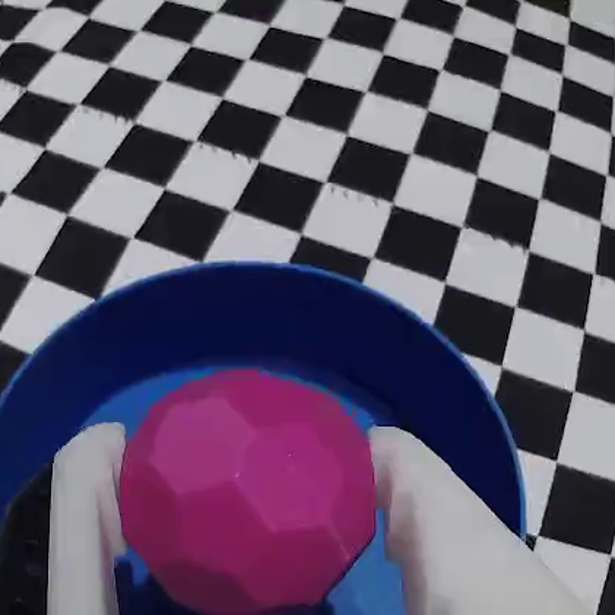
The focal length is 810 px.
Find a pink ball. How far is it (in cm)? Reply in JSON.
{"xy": [246, 491], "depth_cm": 9.9}
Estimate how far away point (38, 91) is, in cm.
23.3
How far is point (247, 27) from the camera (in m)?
0.254
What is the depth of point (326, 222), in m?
0.214
